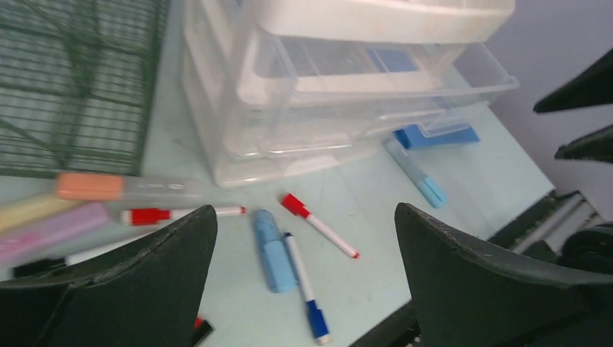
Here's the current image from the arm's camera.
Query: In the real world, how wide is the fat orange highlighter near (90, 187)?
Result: 2 cm
